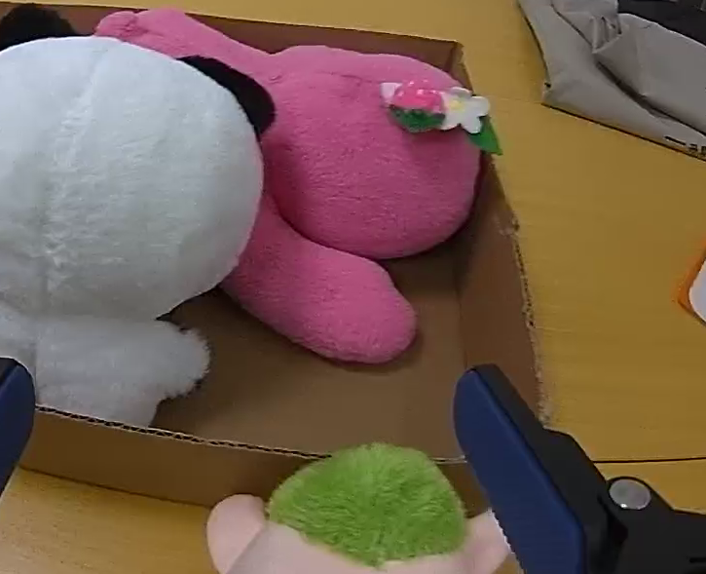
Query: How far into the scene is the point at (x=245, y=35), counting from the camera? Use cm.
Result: 41.2 cm.
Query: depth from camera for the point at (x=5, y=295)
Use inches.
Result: 8.0 in.
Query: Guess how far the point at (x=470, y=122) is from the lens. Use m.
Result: 0.288 m.
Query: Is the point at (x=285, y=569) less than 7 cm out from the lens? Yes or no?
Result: No.
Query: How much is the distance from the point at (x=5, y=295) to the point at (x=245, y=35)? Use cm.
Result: 28.9 cm.
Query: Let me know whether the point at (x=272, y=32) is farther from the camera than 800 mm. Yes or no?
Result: No.
